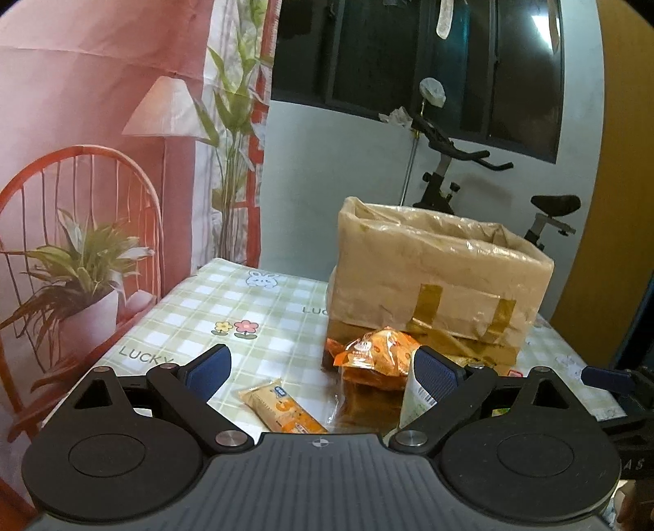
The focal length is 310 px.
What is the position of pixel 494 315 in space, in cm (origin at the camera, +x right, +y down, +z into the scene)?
(22.5, 5.0, 34.8)

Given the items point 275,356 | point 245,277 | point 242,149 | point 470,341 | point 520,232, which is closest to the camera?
point 470,341

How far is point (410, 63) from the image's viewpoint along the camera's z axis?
164.1 centimetres

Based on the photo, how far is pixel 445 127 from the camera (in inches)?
67.07

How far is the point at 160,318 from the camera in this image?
0.481 meters

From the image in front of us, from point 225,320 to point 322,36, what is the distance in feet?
5.320

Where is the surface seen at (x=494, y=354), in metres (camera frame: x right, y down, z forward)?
(0.247, 0.110, 0.373)

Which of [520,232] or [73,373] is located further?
[520,232]

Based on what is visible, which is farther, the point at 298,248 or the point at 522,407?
the point at 298,248

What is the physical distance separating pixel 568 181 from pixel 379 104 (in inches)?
46.70

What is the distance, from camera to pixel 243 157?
811 mm

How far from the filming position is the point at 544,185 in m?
1.169

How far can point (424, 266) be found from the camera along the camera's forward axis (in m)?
0.339

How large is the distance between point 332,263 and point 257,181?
34.00 inches

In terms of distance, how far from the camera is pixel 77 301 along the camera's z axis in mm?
356

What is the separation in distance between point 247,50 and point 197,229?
51.2 centimetres

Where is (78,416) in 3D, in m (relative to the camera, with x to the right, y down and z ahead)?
(-0.063, 0.036, 0.053)

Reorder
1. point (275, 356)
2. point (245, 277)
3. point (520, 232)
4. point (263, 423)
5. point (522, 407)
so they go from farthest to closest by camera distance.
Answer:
point (520, 232), point (245, 277), point (275, 356), point (263, 423), point (522, 407)

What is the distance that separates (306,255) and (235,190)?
0.807m

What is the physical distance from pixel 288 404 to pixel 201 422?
28.5 cm

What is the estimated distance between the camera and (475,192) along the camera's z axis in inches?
59.98

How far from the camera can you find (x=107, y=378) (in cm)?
7.6

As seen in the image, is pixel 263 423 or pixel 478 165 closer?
pixel 263 423
